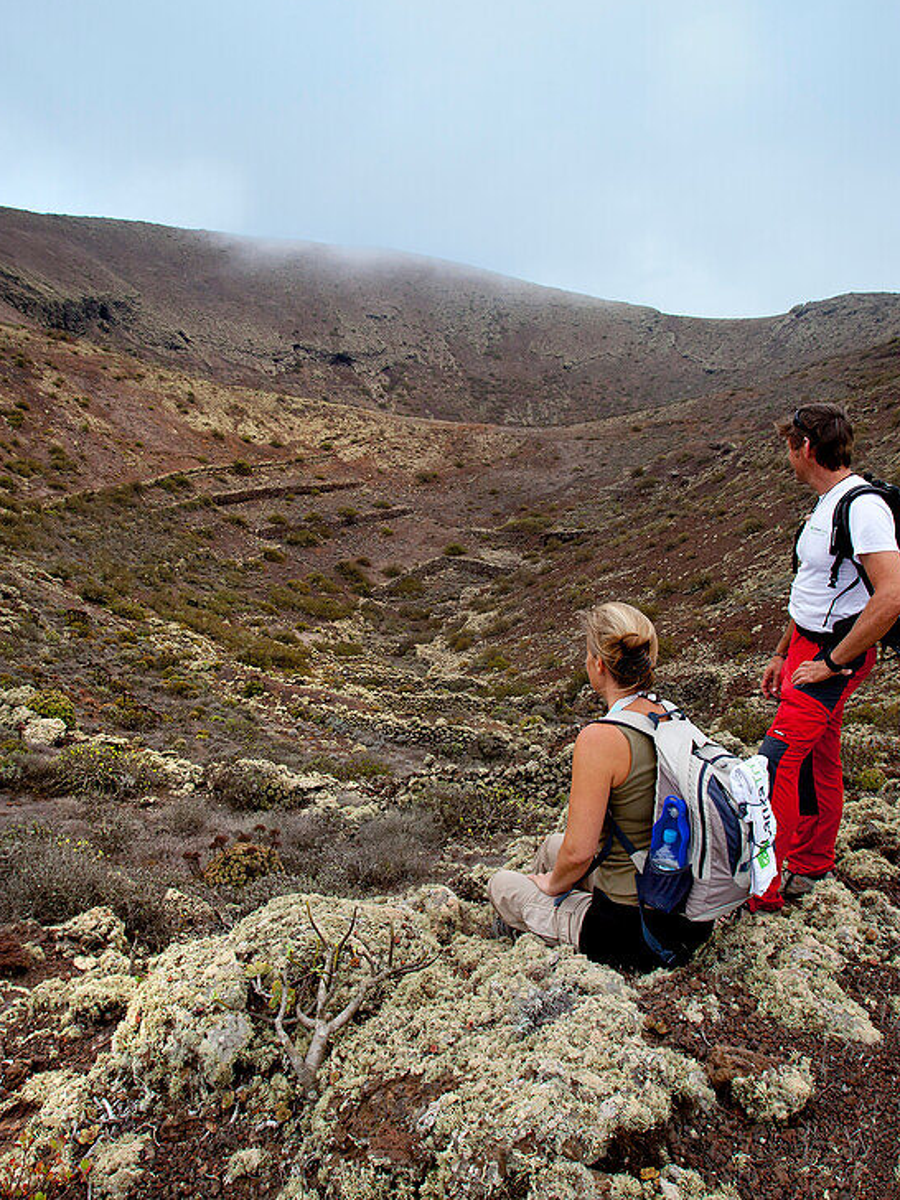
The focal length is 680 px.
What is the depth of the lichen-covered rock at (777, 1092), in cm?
229.1
